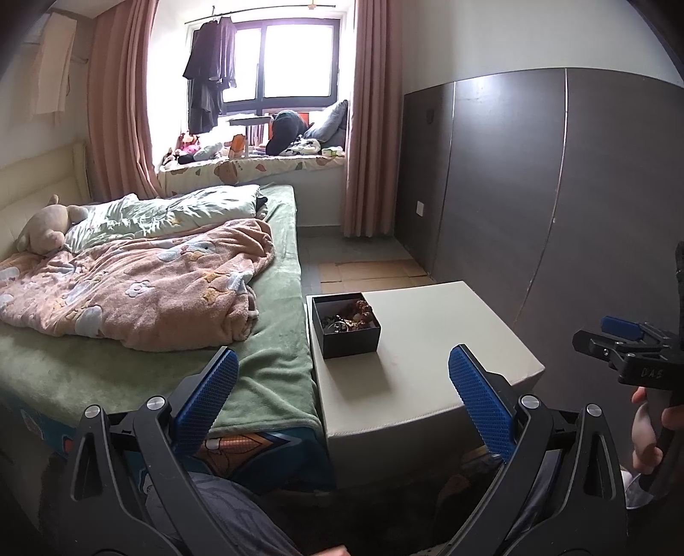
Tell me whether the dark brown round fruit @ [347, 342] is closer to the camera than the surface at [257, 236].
I don't see any dark brown round fruit in this image.

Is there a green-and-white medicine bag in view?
no

Find a bed and give the pixel.
[265, 377]

Of the low white bench @ [428, 342] and the surface at [207, 356], which is a longer way from the camera? Reply in plain English.
I'd go with the low white bench @ [428, 342].

is there a pink blanket here
yes

Does the photo show a small black box?
yes

